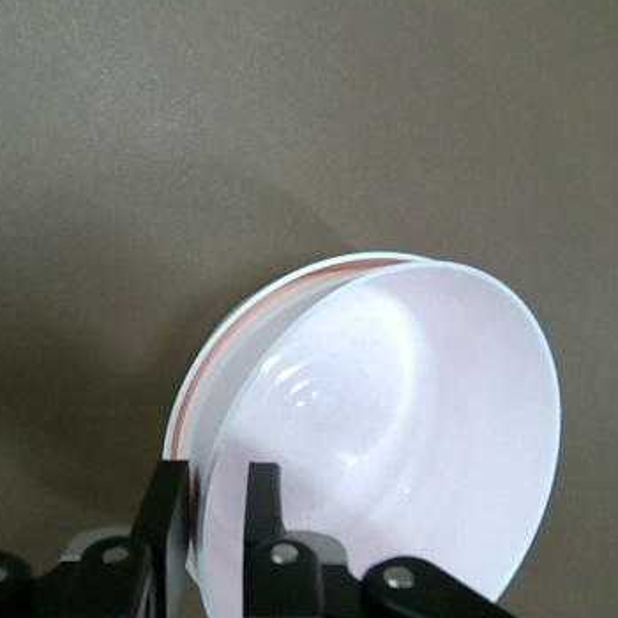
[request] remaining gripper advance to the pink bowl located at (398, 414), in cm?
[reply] 5.8 centimetres
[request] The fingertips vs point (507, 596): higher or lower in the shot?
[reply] higher
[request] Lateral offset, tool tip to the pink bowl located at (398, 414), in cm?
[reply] right: 5.5 centimetres
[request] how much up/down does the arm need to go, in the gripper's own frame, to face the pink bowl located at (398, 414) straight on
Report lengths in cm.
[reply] up: 0.2 centimetres
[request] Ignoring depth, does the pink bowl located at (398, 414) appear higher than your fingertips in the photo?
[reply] yes
